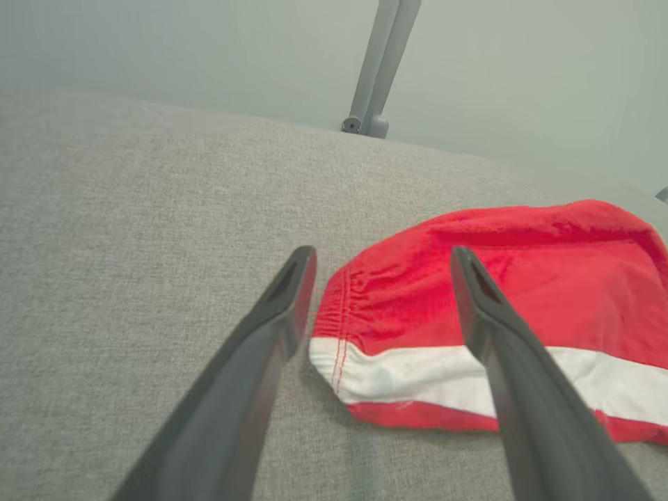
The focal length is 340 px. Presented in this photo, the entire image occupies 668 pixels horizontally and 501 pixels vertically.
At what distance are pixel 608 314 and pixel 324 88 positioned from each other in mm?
562

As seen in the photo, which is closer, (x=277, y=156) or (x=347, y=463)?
(x=347, y=463)

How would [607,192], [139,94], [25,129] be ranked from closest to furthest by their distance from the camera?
[25,129] → [607,192] → [139,94]

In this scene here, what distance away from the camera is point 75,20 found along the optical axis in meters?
0.497

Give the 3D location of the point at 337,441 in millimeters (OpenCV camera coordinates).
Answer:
(2, 92, 165)

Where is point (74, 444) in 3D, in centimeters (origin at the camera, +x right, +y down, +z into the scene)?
(-10.5, 7.9, 14.6)

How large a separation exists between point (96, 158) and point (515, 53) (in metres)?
0.682

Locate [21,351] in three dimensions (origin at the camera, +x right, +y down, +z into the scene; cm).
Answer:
(-14.0, 4.6, 16.3)

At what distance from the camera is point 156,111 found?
12.08 inches

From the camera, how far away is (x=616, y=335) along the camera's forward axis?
0.663ft

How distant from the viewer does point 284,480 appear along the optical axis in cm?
15.3

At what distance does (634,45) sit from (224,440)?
0.919 metres

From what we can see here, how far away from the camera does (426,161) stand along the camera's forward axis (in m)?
0.368

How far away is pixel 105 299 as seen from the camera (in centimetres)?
18.5

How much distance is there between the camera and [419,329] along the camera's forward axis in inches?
6.98

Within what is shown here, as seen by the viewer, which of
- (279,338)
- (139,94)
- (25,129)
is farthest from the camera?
(139,94)

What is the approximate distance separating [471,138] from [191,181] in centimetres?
65.8

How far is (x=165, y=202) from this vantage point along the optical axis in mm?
234

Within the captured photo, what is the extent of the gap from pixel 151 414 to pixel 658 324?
1.023 ft

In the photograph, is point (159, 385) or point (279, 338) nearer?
point (279, 338)

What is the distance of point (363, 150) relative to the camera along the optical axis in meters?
0.349

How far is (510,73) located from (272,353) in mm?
747

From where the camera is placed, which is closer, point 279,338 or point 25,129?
point 279,338
